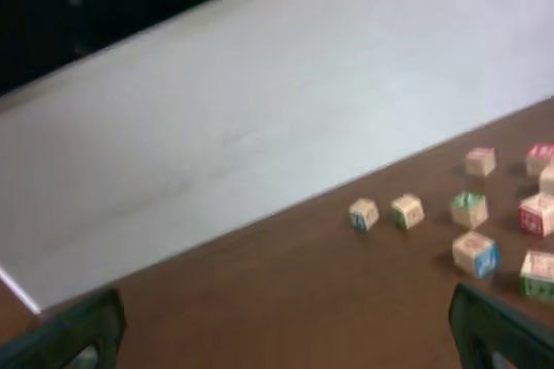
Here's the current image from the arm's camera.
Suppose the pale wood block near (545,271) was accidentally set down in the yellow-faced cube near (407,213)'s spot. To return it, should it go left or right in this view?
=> Right
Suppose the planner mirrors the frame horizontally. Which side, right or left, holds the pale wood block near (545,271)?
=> Left
